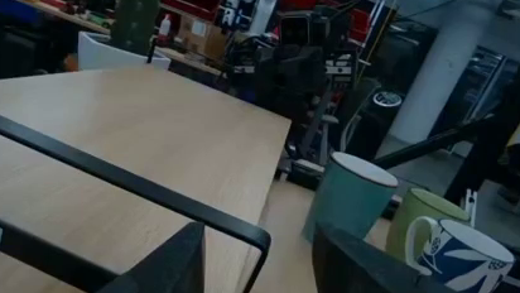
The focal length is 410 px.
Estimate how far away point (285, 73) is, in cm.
53.9
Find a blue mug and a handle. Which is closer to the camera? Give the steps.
Blue mug: at (467, 262), depth ≈ 42.7 cm
Handle: at (419, 220), depth ≈ 51.0 cm
Depths: 42.7 < 51.0
Closer: blue mug
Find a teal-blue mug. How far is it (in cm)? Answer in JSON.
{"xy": [357, 186], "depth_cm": 46.8}
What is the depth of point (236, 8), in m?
2.556
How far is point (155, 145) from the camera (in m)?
0.239
